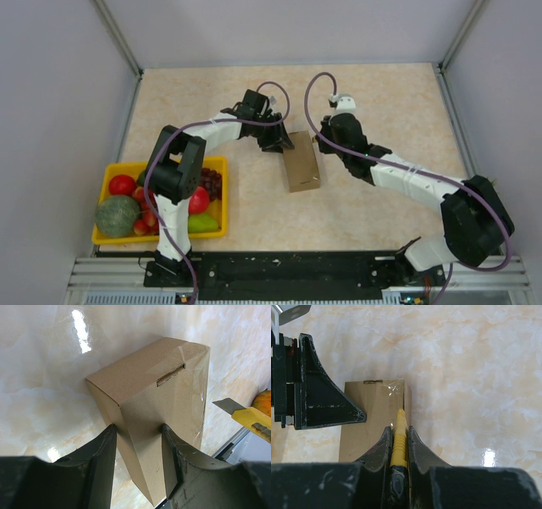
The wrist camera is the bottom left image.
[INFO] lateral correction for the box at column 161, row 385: Right.
